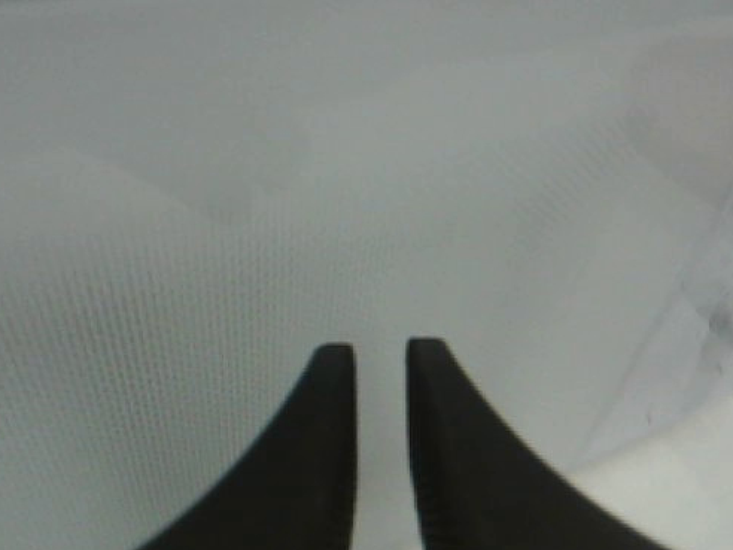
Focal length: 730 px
depth to the point at (502, 435):
3.5 in
depth to the point at (616, 483):
13.3 in
depth to the point at (464, 513):
2.9 in
